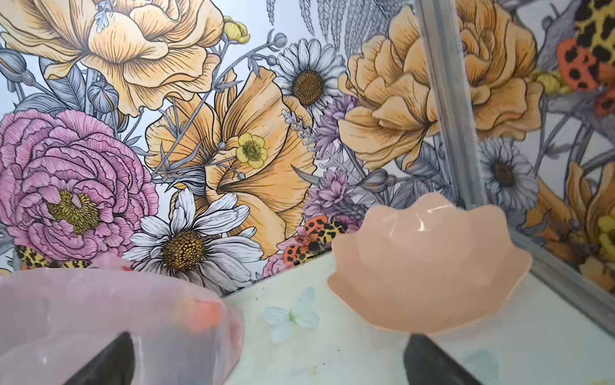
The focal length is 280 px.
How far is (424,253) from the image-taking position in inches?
18.83

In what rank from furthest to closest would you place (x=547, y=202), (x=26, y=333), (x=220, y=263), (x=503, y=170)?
(x=220, y=263)
(x=503, y=170)
(x=547, y=202)
(x=26, y=333)

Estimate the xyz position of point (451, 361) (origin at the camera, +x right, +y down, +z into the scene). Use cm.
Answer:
(3.9, 4.3, 8.3)

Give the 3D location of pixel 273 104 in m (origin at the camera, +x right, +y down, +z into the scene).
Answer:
(-0.063, -0.144, 0.483)

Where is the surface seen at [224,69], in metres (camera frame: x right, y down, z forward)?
(-0.142, -0.192, 0.450)

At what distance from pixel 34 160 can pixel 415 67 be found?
706 mm

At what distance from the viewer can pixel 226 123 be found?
482 millimetres

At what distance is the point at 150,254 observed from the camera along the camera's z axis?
55.7 cm

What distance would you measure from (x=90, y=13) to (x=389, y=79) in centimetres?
49.4

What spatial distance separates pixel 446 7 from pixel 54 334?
656mm

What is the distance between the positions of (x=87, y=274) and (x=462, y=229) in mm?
548

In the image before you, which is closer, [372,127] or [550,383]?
[550,383]

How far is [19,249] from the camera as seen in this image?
0.51 metres

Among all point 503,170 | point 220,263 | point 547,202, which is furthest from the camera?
point 220,263

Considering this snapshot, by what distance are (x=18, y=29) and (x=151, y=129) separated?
0.24 m

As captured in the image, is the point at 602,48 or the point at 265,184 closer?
the point at 602,48

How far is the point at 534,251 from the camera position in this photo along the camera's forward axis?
485 mm

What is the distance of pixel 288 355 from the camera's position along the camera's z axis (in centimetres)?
42.8

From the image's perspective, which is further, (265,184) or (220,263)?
(220,263)

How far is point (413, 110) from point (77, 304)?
593 mm

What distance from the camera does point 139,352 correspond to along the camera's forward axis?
0.36m

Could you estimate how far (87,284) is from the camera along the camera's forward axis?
34.4cm

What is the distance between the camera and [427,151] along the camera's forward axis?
1.846 ft
